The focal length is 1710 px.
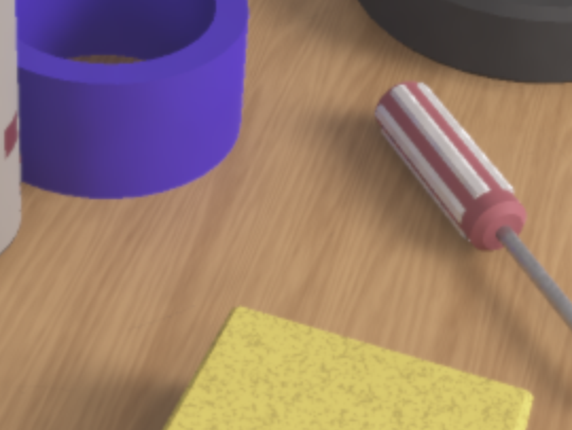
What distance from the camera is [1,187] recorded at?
1.762 ft

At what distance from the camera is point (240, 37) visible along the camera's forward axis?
58.4 cm

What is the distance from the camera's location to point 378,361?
1.578 ft

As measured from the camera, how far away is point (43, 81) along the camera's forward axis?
558 millimetres

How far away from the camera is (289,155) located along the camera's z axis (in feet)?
2.009

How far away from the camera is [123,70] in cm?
56.2

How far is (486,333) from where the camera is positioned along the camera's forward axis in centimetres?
54.7

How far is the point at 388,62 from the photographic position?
0.663 m

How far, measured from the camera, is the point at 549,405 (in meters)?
0.524
